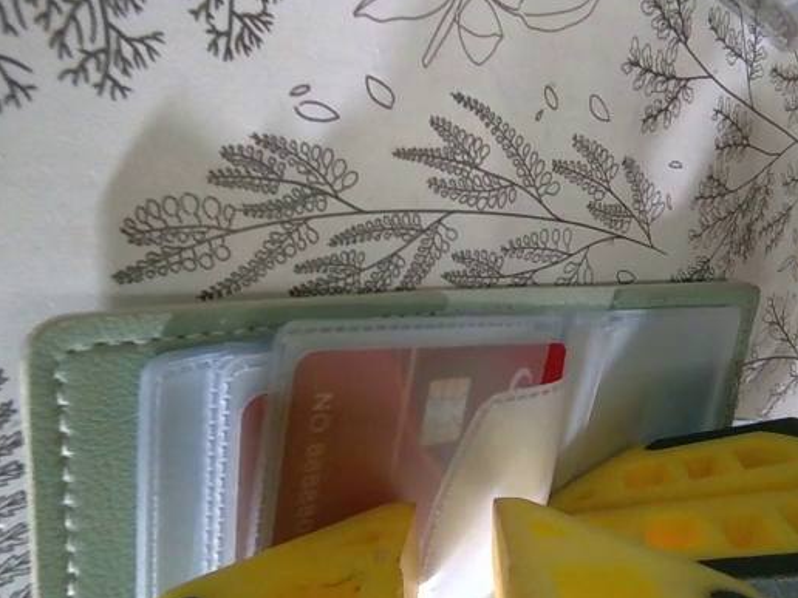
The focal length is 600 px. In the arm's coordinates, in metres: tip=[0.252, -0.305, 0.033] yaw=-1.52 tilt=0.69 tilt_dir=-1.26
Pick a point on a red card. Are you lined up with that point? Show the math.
Red card: pixel (395, 410)
Where the gripper would land if lowered straight down: (434, 512)
Offset right in the picture ~ -0.006 m
Offset up in the picture ~ 0.020 m
Picture right, in the arm's axes = (cos(yaw), sin(yaw)) = (cos(-1.52), sin(-1.52)) = (0.051, -0.999)
Picture up, in the arm's axes = (-sin(yaw), cos(yaw)) = (0.999, 0.051)
Move = offset right * picture right + offset up * picture up = -0.006 * (0.051, -0.999) + 0.020 * (0.999, 0.051) = (0.020, 0.007) m
New position = tip + move = (0.252, -0.305) + (0.020, 0.007) = (0.272, -0.298) m
Distance to move = sqrt(0.020**2 + 0.007**2) = 0.021 m
Lined up (within 0.02 m)? 0.021 >= 0.02, so no
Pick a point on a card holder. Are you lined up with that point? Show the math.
Card holder: pixel (85, 433)
Where the gripper would land if lowered straight down: (434, 512)
Offset right in the picture ~ -0.044 m
Offset up in the picture ~ 0.025 m
Picture right, in the arm's axes = (cos(yaw), sin(yaw)) = (cos(-1.52), sin(-1.52)) = (0.051, -0.999)
Picture up, in the arm's axes = (-sin(yaw), cos(yaw)) = (0.999, 0.051)
Move = offset right * picture right + offset up * picture up = -0.044 * (0.051, -0.999) + 0.025 * (0.999, 0.051) = (0.023, 0.045) m
New position = tip + move = (0.252, -0.305) + (0.023, 0.045) = (0.275, -0.260) m
Distance to move = sqrt(0.023**2 + 0.045**2) = 0.051 m
Lined up (within 0.02 m)? 0.051 >= 0.02, so no
